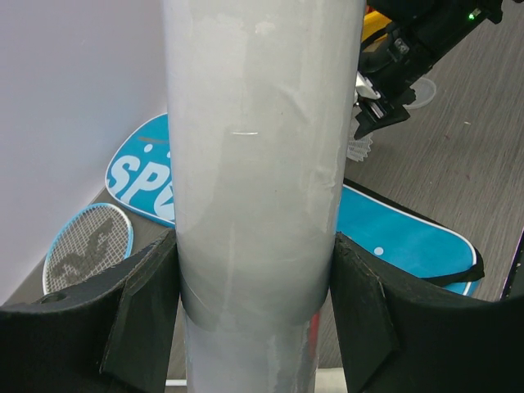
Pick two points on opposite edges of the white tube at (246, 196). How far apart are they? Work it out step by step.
True size ≈ 5.6 cm
Edges: (174, 196), (339, 196)
Apparent size = 339 - 174 = 165 px
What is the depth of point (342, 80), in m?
0.092
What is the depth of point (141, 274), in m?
0.094
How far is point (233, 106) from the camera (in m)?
0.087
